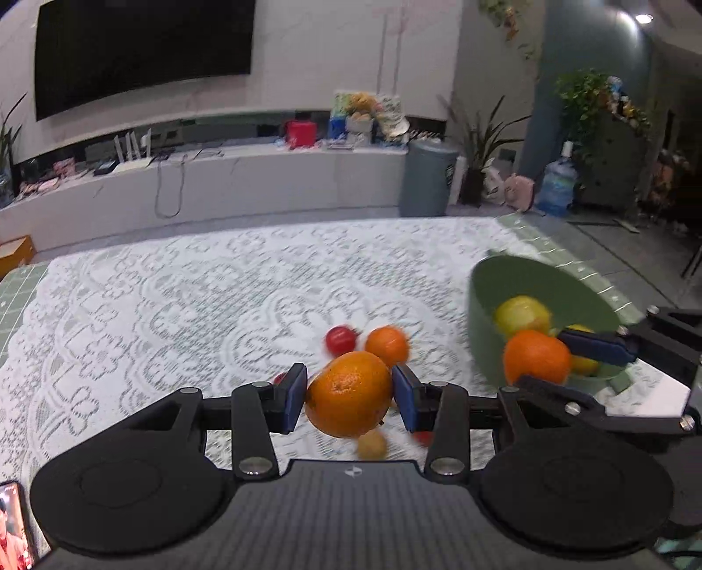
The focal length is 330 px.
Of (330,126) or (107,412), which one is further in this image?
(330,126)

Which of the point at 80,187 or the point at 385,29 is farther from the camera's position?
the point at 385,29

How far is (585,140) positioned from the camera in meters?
1.863

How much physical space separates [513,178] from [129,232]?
2.335 m

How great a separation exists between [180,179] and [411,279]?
1.311m

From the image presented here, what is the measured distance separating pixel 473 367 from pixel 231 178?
140.1 centimetres

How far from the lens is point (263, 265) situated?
0.448m

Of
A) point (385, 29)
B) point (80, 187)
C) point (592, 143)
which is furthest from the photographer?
point (592, 143)

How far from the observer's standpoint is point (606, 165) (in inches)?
80.41

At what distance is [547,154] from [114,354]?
2884 mm

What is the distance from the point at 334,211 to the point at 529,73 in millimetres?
1777

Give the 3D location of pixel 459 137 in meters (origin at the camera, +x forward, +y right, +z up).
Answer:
(1.820, 0.670, 0.976)

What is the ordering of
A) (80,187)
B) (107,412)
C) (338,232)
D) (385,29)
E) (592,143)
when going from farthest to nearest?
(592,143) → (385,29) → (80,187) → (338,232) → (107,412)

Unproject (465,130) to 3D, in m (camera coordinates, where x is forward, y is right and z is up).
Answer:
(1.762, 0.700, 1.009)

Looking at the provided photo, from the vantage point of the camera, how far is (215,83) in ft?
4.196

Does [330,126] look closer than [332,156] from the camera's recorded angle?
No

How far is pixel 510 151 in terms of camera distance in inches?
82.47

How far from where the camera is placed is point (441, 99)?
1699 millimetres

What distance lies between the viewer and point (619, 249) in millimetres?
1784

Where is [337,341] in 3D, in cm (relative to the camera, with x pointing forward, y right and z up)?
(31.4, -1.5, -4.7)

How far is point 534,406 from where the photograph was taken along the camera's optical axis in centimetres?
8.2

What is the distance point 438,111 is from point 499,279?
1800 millimetres

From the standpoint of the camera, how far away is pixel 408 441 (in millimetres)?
252
